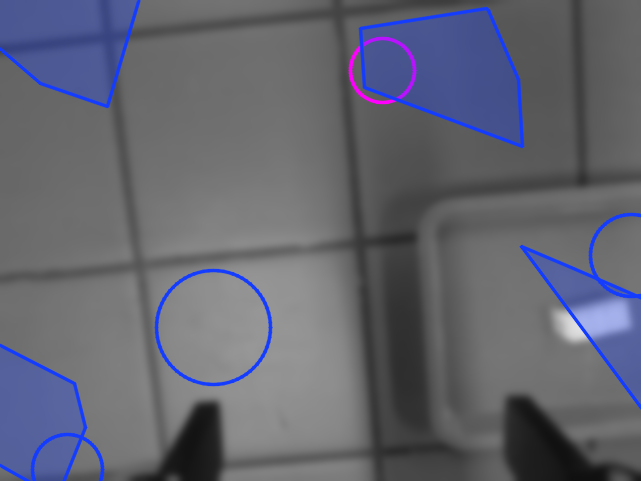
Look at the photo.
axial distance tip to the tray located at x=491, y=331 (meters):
0.340
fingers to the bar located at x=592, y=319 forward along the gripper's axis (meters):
0.320
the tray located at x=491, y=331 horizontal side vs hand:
right
